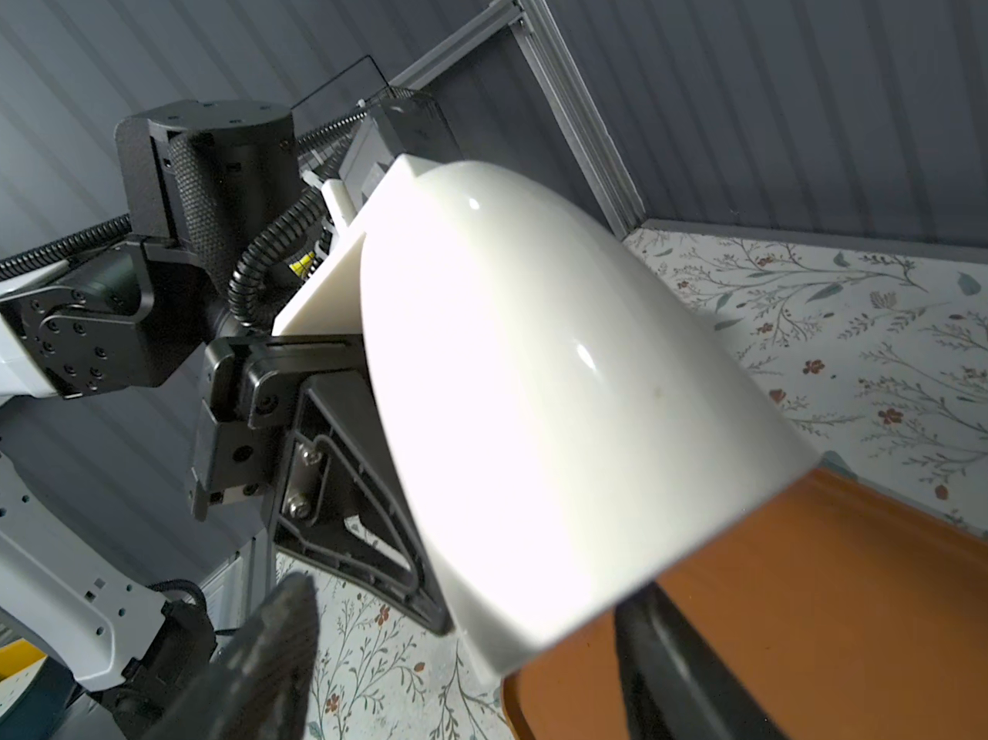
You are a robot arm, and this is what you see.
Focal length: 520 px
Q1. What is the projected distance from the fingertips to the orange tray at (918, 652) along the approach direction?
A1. 11 cm.

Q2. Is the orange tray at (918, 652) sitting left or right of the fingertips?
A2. Right.

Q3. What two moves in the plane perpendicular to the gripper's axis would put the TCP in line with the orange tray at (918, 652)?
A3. Right: 23 cm, then down: 18 cm.

